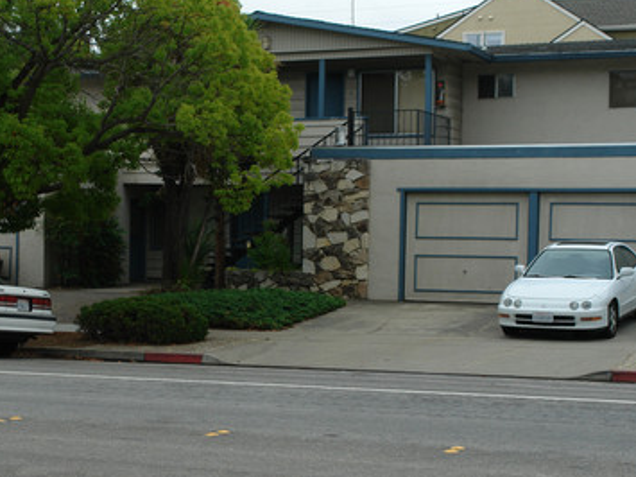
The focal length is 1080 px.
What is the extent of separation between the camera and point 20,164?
51.3ft

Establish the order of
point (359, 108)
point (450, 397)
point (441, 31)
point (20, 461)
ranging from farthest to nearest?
point (441, 31) > point (359, 108) > point (450, 397) > point (20, 461)

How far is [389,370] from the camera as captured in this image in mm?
14393

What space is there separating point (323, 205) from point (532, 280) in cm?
643

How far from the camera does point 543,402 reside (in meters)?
11.0

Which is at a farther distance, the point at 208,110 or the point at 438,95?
the point at 438,95

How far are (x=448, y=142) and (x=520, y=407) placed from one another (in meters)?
16.6

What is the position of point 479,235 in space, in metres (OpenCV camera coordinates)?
(3.24, -0.05, 22.10)

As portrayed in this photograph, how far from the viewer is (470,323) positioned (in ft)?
62.3

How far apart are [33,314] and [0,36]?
4.19 m

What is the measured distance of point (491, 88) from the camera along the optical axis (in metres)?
27.5

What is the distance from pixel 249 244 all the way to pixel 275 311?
522cm

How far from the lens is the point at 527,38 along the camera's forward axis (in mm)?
45017

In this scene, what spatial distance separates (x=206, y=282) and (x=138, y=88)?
754 cm

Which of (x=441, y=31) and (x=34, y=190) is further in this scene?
(x=441, y=31)

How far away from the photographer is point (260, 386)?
12.3m

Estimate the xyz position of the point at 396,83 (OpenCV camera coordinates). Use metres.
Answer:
(1.93, -3.81, 26.80)

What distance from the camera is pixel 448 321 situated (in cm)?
1923

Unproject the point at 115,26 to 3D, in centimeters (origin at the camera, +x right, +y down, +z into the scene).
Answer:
(-314, -330, 1669)

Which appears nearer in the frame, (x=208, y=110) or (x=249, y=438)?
(x=249, y=438)

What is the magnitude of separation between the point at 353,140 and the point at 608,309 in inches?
376

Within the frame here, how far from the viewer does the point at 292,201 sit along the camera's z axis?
2499 cm

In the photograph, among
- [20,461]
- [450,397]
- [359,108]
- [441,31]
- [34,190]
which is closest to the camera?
[20,461]
